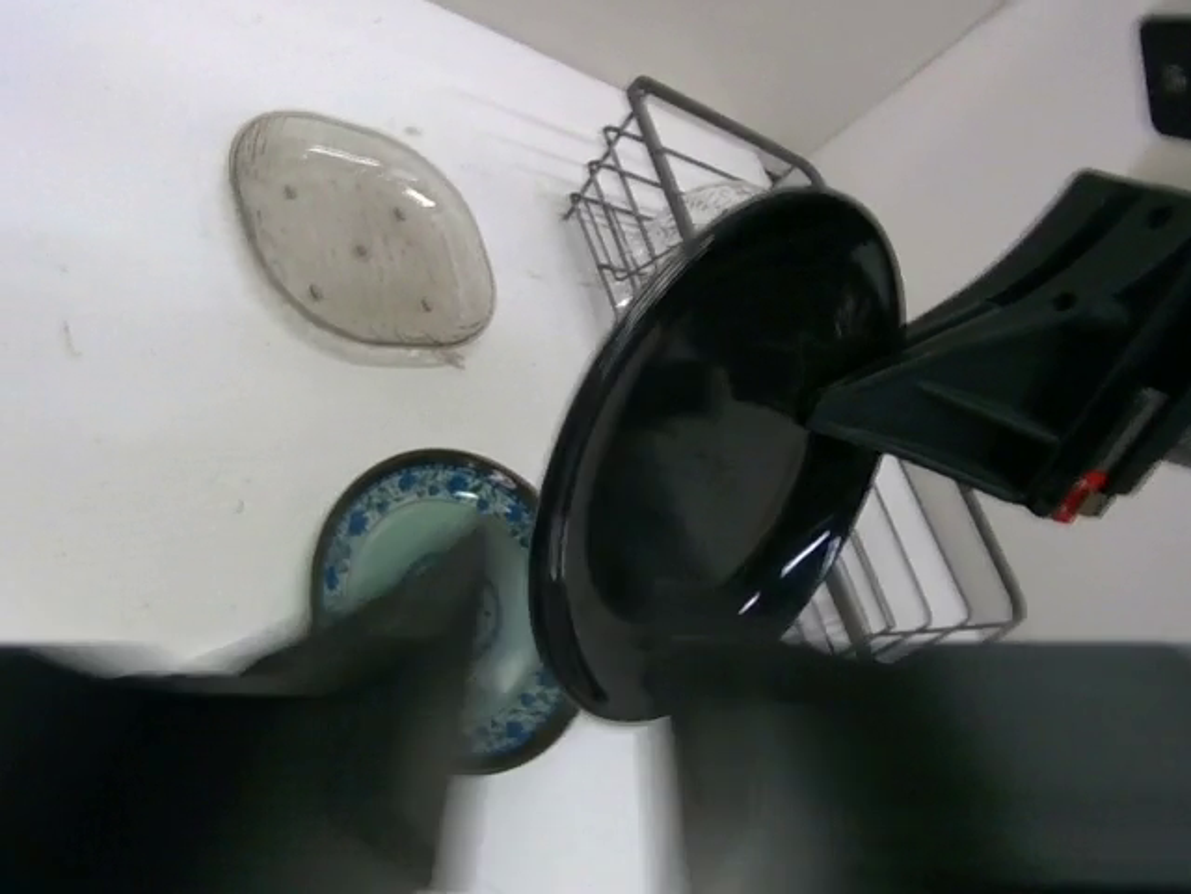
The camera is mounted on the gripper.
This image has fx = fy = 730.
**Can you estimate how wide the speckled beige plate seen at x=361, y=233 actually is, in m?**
Roughly 0.152 m.

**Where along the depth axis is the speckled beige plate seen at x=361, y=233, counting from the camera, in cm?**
The speckled beige plate seen at x=361, y=233 sits about 40.2 cm away.

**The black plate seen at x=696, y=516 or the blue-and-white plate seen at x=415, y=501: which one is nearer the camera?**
The black plate, it seems.

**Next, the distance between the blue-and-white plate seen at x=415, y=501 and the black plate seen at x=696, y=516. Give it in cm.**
That's roughly 17.7 cm.

